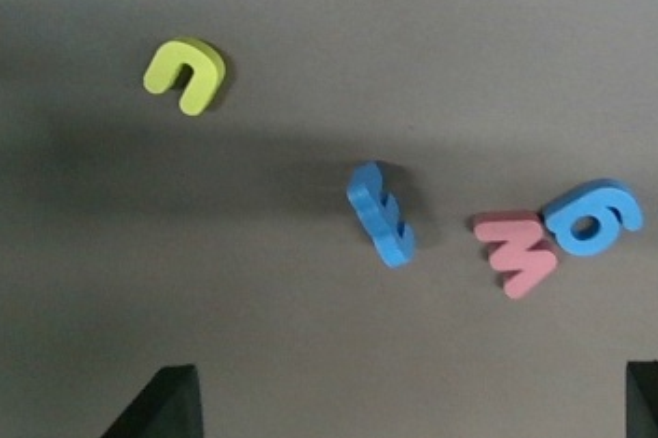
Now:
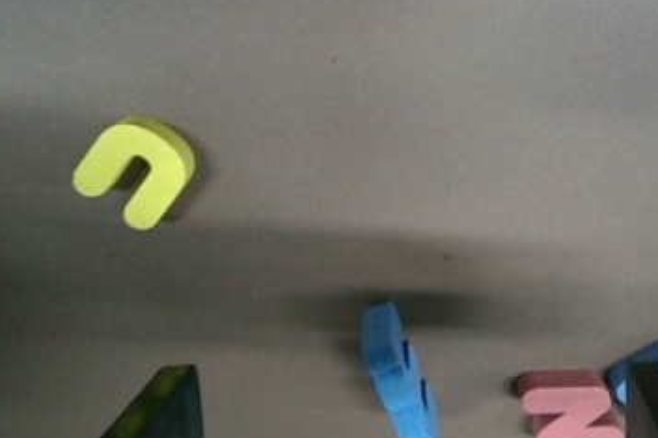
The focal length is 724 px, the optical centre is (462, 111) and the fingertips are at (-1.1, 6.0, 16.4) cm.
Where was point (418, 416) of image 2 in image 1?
[398, 249]
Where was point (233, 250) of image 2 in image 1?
[258, 129]
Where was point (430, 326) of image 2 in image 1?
[405, 179]
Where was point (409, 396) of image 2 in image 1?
[389, 233]
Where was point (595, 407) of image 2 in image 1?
[532, 235]
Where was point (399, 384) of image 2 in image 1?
[381, 224]
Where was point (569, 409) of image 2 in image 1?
[511, 237]
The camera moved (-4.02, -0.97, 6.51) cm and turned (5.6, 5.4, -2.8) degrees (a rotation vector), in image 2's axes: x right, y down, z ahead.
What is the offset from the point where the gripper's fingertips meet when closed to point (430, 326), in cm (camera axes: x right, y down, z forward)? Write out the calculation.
Match in image 1: (405, 179)
Lens distortion: small
Corrected for the turn = (405, 179) rotated by (-5.6, -5.4, 2.8) degrees = (329, 248)
Shift in x = 329 - 430 = -101 px
Pixels from centre = 329 - 462 = -133 px
Depth = (focal length × move right - pixels from centre × move ahead) / shift = (724 × (-4.02) - (-133) × 6.51) / (-101) = (-2910.48 - (-865.83)) / (-101) = -2044.65 / (-101) = 20.2 cm
Right of the camera = (x - centre x) × depth / focal length = (430 - 462) × 20.2 / 724 = -0.9 cm
Down from the camera = (y - centre y) × depth / focal length = (326 - 111) × 20.2 / 724 = 6.0 cm
From the fingertips = (right, down, depth) - fingertips = (-0.9, 6.0, 20.2) - (-1.1, 6.0, 16.4) = (0.2, 0.0, 3.8) cm
If I closed now, would that point be between the fingertips? no
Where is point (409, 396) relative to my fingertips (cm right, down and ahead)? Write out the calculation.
Match in image 1: (389, 233)
Lens distortion: small
Corrected for the turn = (389, 233) rotated by (-5.6, -5.4, 2.8) degrees = (309, 304)
Shift in x = 309 - 409 = -100 px
Pixels from centre = 309 - 462 = -153 px
Depth = (focal length × move right - pixels from centre × move ahead) / shift = (724 × (-4.02) - (-153) × 6.51) / (-100) = (-2910.48 - (-996.03)) / (-100) = -1914.45 / (-100) = 19.1 cm
Right of the camera = (x - centre x) × depth / focal length = (409 - 462) × 19.1 / 724 = -1.4 cm
Down from the camera = (y - centre y) × depth / focal length = (396 - 111) × 19.1 / 724 = 7.5 cm
From the fingertips = (right, down, depth) - fingertips = (-1.4, 7.5, 19.1) - (-1.1, 6.0, 16.4) = (-0.3, 1.5, 2.7) cm
If I closed now, would that point be between the fingertips? no
